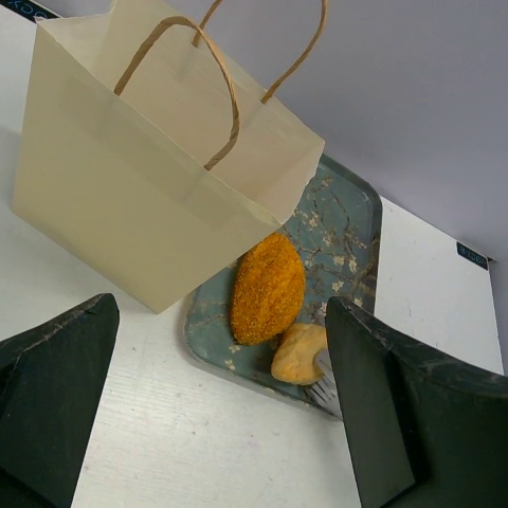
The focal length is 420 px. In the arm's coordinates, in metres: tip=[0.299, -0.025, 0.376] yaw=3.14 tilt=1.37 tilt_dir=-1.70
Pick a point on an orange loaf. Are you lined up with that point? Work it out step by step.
Orange loaf: at (269, 288)
Spot straight below the gripper: (52, 403)
Gap right in the image ≈ 0.230 m
Gap up in the image ≈ 0.152 m
Image right, in the arm's axes = (cos(yaw), sin(yaw)) = (cos(3.14), sin(3.14)) = (-1.000, 0.002)
Image up, in the arm's axes = (-sin(yaw), cos(yaw)) = (-0.002, -1.000)
Move = gap right × image right + gap up × image up = 0.230 × (-1.000, 0.002) + 0.152 × (-0.002, -1.000) = (-0.230, -0.152) m
Goal = tip + move = (0.299, -0.025) + (-0.230, -0.152) = (0.069, -0.177) m
Distance to move = √((-0.230)² + (-0.152)²) = 0.276 m
Lined up (within 0.02 m)? 0.276 ≥ 0.02, so no
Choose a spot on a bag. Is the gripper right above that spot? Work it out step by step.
Bag: at (121, 179)
Spot straight below the gripper: (52, 403)
Gap right in the image ≈ -0.006 m, ignoring height (the point only appears right of the landing spot because of the viewpoint)
Gap up in the image ≈ 0.158 m
Image right, in the arm's axes = (cos(yaw), sin(yaw)) = (cos(3.14), sin(3.14)) = (-1.000, 0.002)
Image up, in the arm's axes = (-sin(yaw), cos(yaw)) = (-0.002, -1.000)
Move = gap right × image right + gap up × image up = -0.006 × (-1.000, 0.002) + 0.158 × (-0.002, -1.000) = (0.006, -0.158) m
Goal = tip + move = (0.299, -0.025) + (0.006, -0.158) = (0.305, -0.183) m
Distance to move = √(0.006² + (-0.158)²) = 0.158 m
Lined up (within 0.02 m)? 0.158 ≥ 0.02, so no
